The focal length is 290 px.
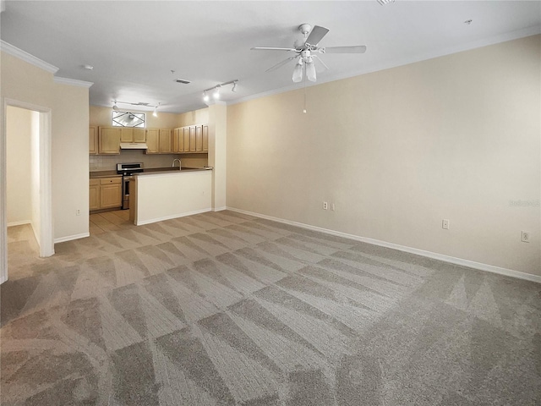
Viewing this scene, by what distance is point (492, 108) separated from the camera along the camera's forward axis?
142 inches

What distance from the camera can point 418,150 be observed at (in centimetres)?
427

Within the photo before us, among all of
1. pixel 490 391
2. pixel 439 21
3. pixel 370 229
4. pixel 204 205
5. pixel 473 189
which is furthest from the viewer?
pixel 204 205

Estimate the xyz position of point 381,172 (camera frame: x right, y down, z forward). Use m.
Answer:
(1.78, -0.49, 4.68)

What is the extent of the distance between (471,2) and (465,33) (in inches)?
29.8

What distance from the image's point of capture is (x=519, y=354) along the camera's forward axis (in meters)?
2.20

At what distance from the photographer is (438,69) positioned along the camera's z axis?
3980mm

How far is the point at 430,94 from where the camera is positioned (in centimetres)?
409

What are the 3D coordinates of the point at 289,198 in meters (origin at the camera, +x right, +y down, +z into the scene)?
(0.40, -0.10, 6.16)

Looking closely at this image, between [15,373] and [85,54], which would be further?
[85,54]

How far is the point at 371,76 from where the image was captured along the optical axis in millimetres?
4664

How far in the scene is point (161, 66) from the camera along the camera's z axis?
14.6 ft

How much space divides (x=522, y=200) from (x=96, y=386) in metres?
4.57

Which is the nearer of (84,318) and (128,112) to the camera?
(84,318)

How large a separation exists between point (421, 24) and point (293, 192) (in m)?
3.57

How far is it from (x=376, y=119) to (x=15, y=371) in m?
5.00

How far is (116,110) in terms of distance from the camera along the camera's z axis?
769 centimetres

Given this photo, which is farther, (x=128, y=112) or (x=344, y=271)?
(x=128, y=112)

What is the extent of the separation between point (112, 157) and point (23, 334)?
651 cm

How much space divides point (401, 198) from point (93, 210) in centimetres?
686

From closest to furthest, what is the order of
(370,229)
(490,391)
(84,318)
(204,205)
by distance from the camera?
1. (490,391)
2. (84,318)
3. (370,229)
4. (204,205)

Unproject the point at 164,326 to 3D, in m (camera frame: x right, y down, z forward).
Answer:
(-0.91, 1.06, 2.51)

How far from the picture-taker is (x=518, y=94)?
341 centimetres
